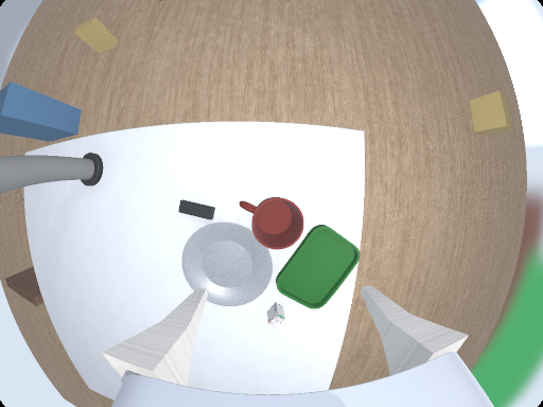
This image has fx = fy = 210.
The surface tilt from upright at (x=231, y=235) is 71°.
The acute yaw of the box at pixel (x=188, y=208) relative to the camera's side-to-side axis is 13°.
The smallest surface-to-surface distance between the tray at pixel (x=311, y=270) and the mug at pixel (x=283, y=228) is 4.3 centimeters.
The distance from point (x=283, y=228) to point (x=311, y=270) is 12.9 centimeters.
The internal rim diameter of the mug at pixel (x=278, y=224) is 8.8 centimeters.
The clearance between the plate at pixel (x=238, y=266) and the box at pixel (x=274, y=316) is 5.0 centimeters.
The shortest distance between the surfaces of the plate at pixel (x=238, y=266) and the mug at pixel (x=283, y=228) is 0.8 centimeters.
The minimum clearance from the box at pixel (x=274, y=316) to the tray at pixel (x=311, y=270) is 3.6 centimeters.
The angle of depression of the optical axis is 84°.
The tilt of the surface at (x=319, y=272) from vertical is 90°.
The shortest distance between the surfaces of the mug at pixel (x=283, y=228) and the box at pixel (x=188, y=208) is 6.3 centimeters.
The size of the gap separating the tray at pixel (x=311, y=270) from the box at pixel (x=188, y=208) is 19.8 centimeters.
